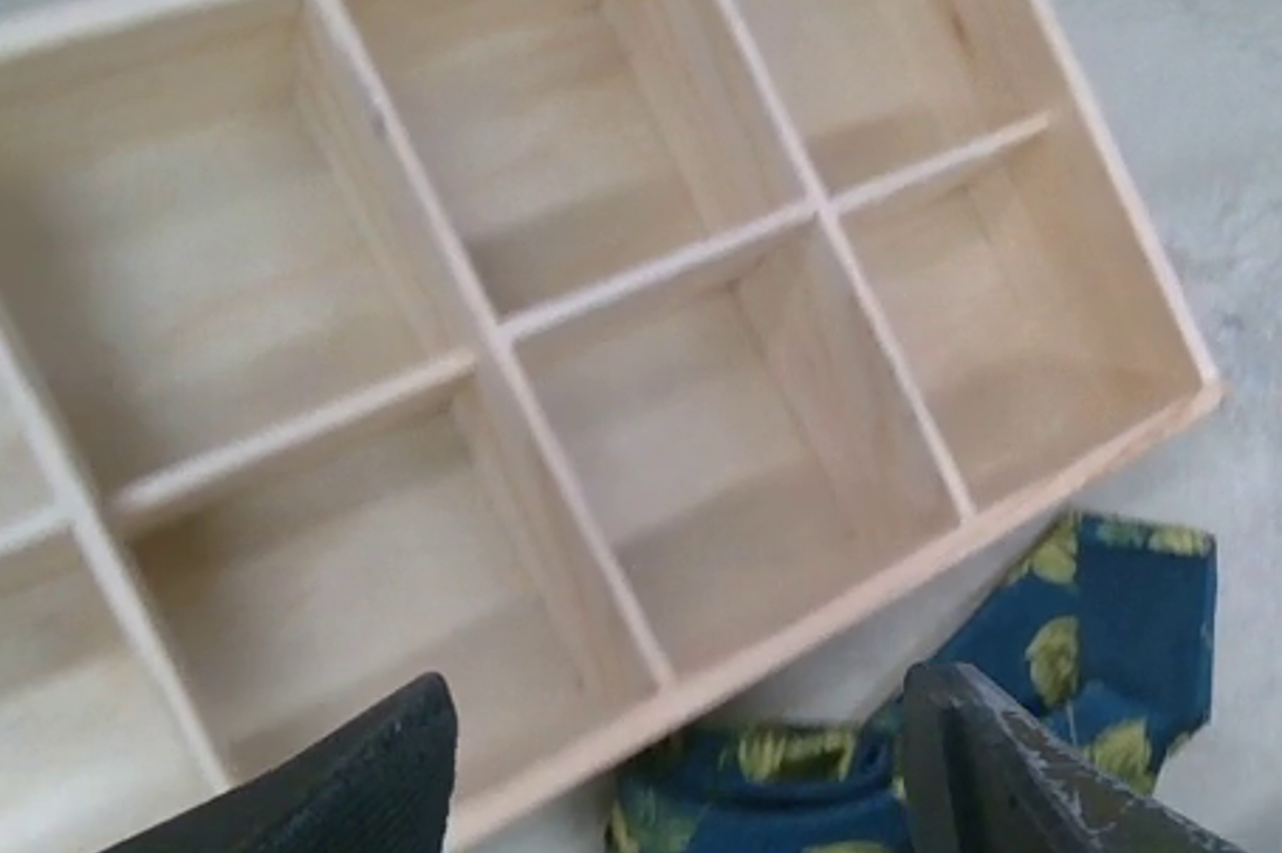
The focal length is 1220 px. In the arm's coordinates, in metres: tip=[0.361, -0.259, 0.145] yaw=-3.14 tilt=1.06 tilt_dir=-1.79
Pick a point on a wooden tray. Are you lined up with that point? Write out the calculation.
Wooden tray: pixel (642, 295)
Where the gripper would land, going straight down: (509, 702)
Gap right in the picture ≈ 0.017 m
Gap up in the picture ≈ 0.083 m
Picture right, in the arm's axes = (cos(yaw), sin(yaw)) = (cos(-3.14), sin(-3.14)) = (-1.000, -0.002)
Picture up, in the arm's axes = (-sin(yaw), cos(yaw)) = (0.002, -1.000)
Move = gap right × picture right + gap up × picture up = 0.017 × (-1.000, -0.002) + 0.083 × (0.002, -1.000) = (-0.017, -0.083) m
Target = tip + move = (0.361, -0.259) + (-0.017, -0.083) = (0.344, -0.342) m
Distance to move = √((-0.017)² + (-0.083)²) = 0.085 m
Lined up (within 0.02 m)? 0.085 ≥ 0.02, so no
